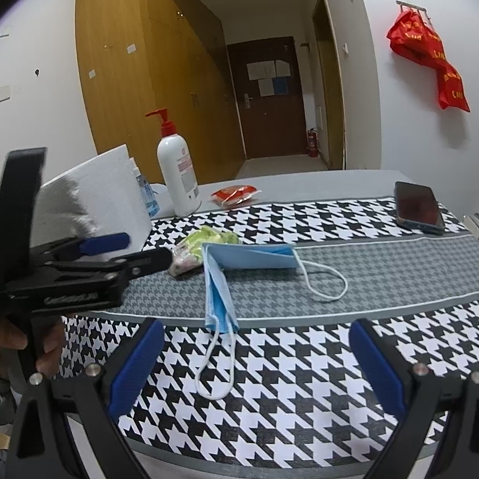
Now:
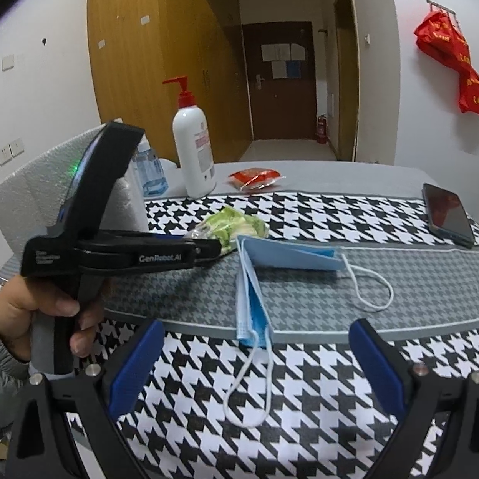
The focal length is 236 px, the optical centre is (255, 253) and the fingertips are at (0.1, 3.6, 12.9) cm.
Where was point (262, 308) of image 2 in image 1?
[222, 300]
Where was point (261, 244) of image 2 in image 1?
[223, 248]
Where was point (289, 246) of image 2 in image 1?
[248, 248]
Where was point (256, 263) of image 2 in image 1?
[223, 265]
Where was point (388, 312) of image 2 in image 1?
[346, 298]
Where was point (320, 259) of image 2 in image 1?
[276, 257]
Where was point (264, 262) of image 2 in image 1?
[229, 264]
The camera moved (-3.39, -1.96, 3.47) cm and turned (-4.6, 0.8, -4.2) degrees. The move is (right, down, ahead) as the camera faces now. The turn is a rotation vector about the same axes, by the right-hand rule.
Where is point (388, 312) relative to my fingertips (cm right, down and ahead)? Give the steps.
In image 1: (346, 298)
Lens distortion: too large to triangulate
Depth by eye ≈ 17.5 cm
Right of the camera ≈ 11.3 cm
Down from the camera ≈ 5.0 cm
Offset = (right, down, depth) − fingertips = (11.3, 5.0, 17.5) − (0.1, 3.6, 12.9) = (11.2, 1.4, 4.6) cm
Between the fingers? no
